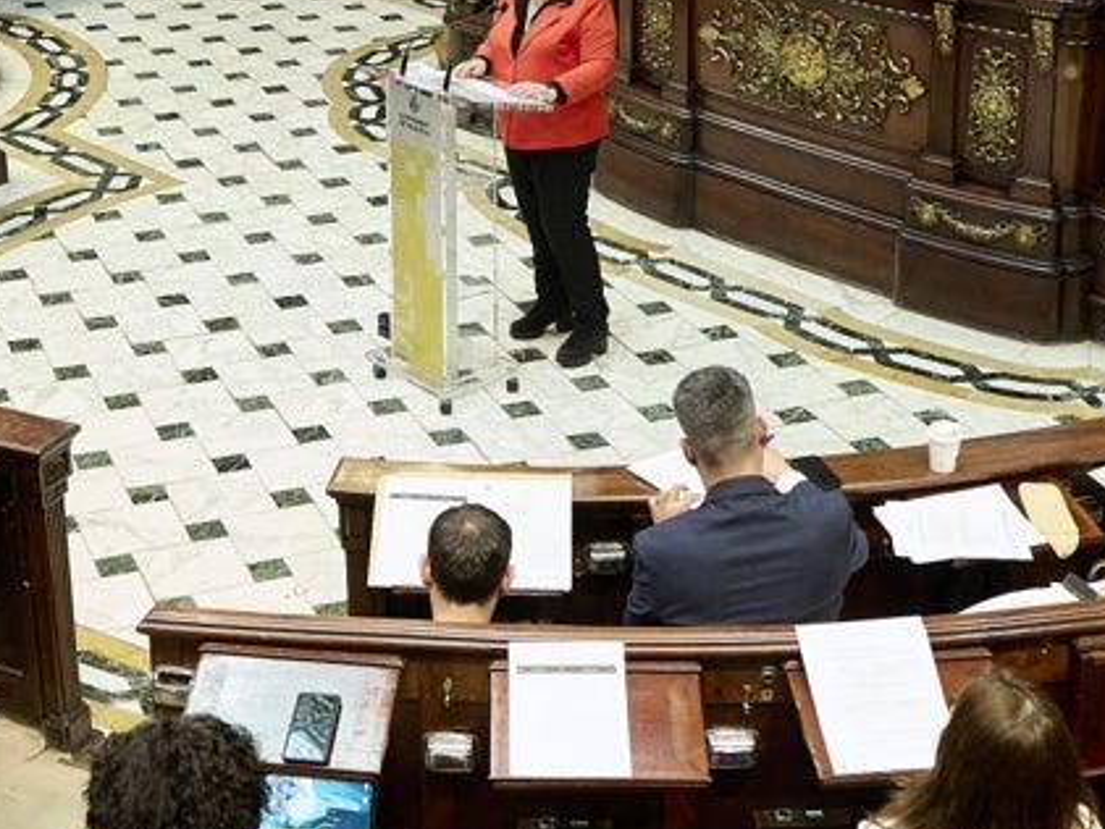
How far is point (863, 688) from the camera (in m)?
3.38
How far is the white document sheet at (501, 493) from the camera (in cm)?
407.8
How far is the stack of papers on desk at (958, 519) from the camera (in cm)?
409.8
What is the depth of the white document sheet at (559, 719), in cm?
336.5
